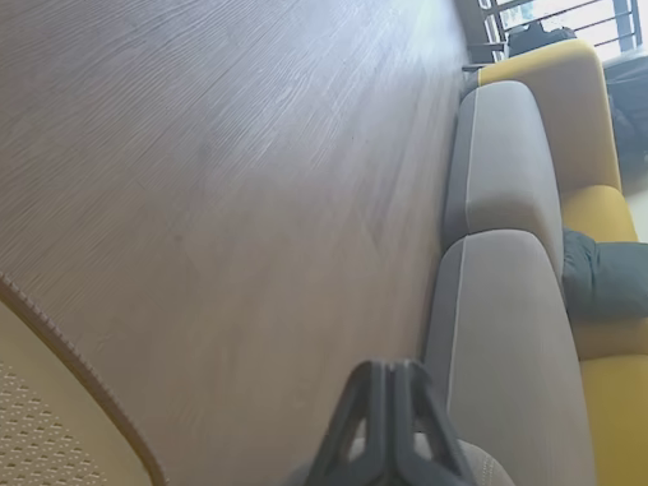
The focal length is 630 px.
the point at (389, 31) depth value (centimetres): 199
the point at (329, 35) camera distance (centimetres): 150
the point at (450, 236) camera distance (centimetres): 195
